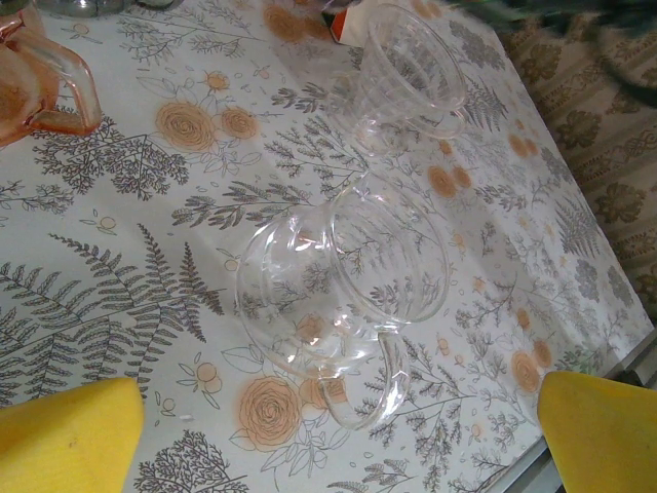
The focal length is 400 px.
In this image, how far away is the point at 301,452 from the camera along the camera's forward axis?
0.232 m

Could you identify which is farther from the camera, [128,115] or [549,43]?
[549,43]

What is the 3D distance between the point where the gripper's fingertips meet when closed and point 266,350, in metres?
0.159

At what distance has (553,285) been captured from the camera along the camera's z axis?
466 millimetres

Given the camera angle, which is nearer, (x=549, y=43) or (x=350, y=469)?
(x=350, y=469)

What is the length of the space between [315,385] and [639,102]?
0.665 metres

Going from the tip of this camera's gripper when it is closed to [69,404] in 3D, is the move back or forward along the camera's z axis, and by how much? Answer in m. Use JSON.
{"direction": "back", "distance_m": 0.017}

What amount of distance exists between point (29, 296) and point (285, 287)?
139 millimetres

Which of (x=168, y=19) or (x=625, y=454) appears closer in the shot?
(x=625, y=454)

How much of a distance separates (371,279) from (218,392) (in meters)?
0.143

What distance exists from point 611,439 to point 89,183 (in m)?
0.253

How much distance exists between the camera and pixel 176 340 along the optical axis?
21.8 cm

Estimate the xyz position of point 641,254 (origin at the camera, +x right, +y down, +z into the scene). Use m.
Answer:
(0.489, 0.011, 0.626)

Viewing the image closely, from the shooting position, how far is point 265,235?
0.276m

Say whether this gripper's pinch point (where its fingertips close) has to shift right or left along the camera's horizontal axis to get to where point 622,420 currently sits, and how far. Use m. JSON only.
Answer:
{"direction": "right", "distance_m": 0.048}

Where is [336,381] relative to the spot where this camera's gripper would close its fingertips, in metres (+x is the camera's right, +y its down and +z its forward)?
(0.001, 0.054, 0.168)

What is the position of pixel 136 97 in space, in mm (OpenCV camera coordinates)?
(-130, -99, 263)

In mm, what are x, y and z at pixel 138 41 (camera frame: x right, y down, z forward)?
(-138, -146, 281)

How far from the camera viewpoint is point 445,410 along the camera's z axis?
30.3 cm

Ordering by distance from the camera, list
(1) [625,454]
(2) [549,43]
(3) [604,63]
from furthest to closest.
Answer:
(2) [549,43]
(3) [604,63]
(1) [625,454]

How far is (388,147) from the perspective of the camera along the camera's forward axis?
0.393m

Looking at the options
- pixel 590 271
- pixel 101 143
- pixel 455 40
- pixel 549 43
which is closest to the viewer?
pixel 101 143

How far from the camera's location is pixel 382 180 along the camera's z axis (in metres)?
0.369

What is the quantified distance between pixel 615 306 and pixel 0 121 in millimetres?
661

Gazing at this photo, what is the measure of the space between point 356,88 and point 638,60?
1.634 feet

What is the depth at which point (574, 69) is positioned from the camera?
2.190ft

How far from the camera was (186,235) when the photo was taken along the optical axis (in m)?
0.245
